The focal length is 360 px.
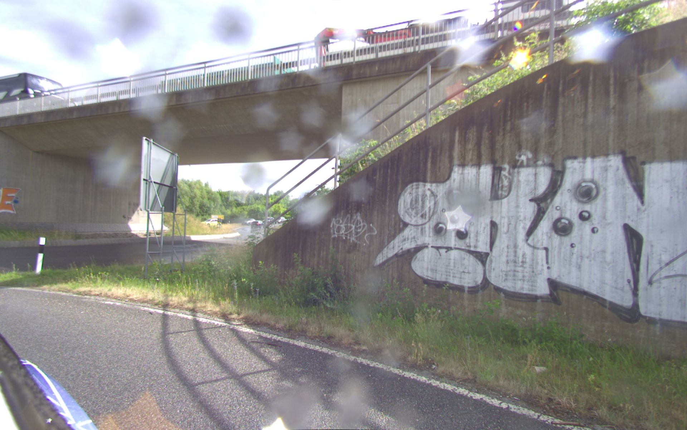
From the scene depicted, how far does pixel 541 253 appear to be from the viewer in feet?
15.8

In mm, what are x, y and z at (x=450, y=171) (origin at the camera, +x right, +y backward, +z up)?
(1800, -5737, 664)

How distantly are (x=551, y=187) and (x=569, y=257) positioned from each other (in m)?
0.92

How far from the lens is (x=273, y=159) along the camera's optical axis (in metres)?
22.9

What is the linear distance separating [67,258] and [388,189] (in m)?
13.4

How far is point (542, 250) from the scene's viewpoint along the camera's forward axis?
15.8 ft

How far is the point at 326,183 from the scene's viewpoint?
8561 mm

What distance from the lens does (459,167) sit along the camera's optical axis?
560 centimetres

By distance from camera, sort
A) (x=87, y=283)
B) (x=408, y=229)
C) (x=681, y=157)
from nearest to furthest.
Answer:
(x=681, y=157), (x=408, y=229), (x=87, y=283)

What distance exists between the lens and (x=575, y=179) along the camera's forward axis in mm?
4618

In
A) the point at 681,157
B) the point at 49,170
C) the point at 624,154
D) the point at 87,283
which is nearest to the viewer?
the point at 681,157

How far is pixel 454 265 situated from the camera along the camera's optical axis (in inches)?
219

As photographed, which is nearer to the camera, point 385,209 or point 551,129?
point 551,129

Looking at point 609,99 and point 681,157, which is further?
point 609,99

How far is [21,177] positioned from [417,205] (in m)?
25.1

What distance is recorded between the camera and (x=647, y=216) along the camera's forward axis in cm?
413

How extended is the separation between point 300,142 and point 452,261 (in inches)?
501

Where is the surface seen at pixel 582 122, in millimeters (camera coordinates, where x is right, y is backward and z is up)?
(3160, -4617, 1148)

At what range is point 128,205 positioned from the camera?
27455 millimetres

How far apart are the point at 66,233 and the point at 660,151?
27.9 m

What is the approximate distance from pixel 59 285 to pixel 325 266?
619 cm

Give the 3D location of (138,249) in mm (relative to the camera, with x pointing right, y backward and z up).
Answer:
(-10046, -17982, -1733)

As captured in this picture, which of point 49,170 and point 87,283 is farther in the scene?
point 49,170
